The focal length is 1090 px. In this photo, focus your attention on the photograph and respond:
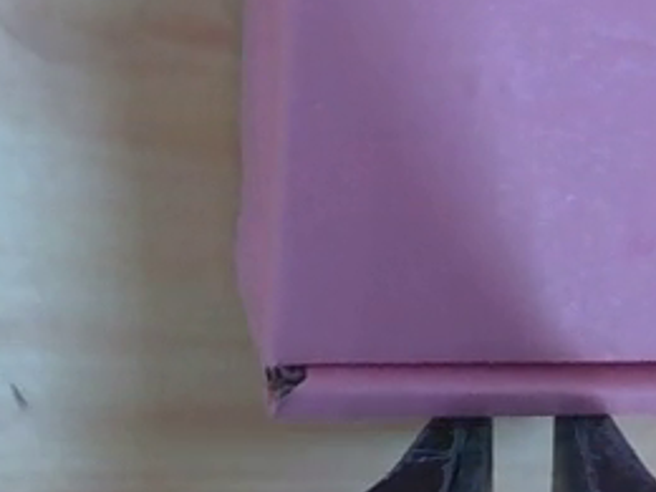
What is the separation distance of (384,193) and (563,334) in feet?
0.085

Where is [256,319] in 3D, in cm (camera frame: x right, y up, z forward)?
(-0.7, -0.8, 12.4)

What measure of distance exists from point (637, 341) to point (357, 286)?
0.032 metres

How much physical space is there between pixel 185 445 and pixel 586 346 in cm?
5.6

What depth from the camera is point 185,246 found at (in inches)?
5.37

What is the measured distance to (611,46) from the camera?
107 millimetres

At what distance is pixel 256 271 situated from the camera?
0.123 m

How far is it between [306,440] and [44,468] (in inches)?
1.29

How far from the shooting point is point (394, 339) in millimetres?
117

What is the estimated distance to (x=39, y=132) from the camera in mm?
129

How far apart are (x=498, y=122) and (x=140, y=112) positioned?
0.142 ft

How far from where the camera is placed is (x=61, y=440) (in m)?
0.144

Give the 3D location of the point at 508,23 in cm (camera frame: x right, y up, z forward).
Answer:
(1.8, 2.2, 10.5)

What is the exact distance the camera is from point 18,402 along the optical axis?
141 millimetres

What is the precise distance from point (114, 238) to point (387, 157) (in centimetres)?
4.0

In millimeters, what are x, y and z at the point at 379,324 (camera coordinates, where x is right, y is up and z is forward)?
(6, -8, 116)

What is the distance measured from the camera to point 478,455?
115 millimetres

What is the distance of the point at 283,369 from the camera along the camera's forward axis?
12.1 centimetres
